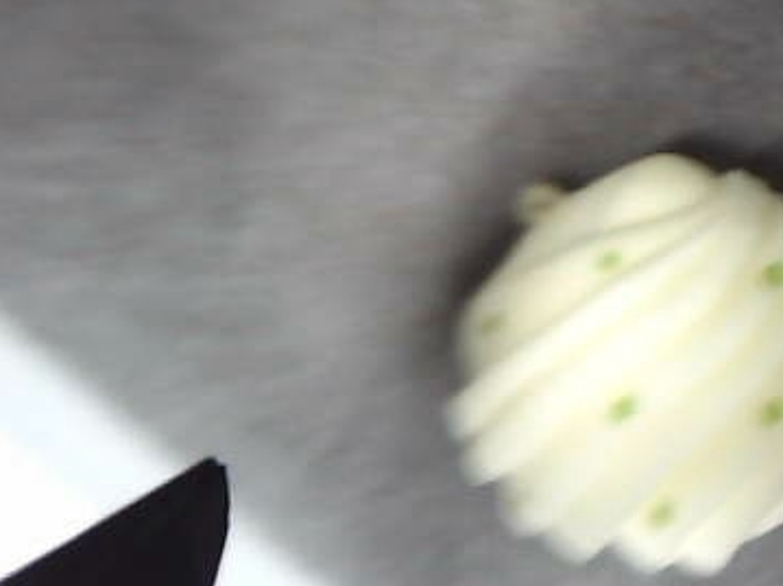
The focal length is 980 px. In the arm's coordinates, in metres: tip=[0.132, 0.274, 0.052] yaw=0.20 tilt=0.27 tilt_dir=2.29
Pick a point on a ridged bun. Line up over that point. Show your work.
Ridged bun: at (668, 362)
Where the gripper would land: (544, 483)
Error right in the image ≈ 0.016 m
Error up in the image ≈ 0.016 m
Image right, in the arm's axes = (cos(yaw), sin(yaw)) = (cos(0.20), sin(0.20)) = (0.980, 0.199)
Image up, in the arm's axes = (-sin(yaw), cos(yaw)) = (-0.199, 0.980)
Move = error right · image right + error up · image up = 0.016 · (0.980, 0.199) + 0.016 · (-0.199, 0.980) = (0.012, 0.019) m
Target = tip + move = (0.132, 0.274) + (0.012, 0.019) = (0.144, 0.293) m
Length of the move = √(0.012² + 0.019²) = 0.022 m
Lined up to begin with (within 0.02 m)? 0.022 ≥ 0.02, so no
